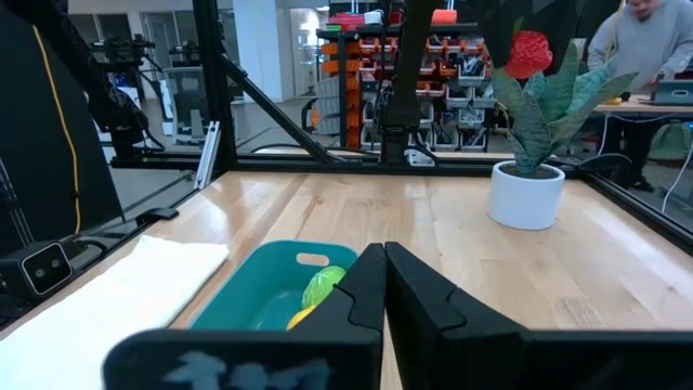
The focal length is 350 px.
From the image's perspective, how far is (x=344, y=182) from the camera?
709mm

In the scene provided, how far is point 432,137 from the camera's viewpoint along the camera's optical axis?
7.772 ft

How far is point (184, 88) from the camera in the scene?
3594 mm

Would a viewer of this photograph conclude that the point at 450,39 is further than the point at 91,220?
No

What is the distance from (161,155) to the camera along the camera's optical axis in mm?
838

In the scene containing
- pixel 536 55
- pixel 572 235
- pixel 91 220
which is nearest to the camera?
pixel 536 55

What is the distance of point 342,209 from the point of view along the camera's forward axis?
0.586 m

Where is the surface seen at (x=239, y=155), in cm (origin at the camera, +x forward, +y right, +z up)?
(83.0, -25.6, 9.8)

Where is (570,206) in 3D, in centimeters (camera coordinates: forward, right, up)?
(57.8, 36.9, -1.6)

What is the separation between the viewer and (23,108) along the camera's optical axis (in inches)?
77.27

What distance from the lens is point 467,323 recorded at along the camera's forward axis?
0.193 ft

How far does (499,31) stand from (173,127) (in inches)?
150.46

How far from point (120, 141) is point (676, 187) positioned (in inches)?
144.58

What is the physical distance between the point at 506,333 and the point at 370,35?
2.591 meters

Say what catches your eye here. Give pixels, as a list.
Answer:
- person (650, 44)

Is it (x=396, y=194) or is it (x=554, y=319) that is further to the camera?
(x=396, y=194)

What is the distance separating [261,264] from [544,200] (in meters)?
0.394

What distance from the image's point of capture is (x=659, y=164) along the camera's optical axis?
3187 millimetres
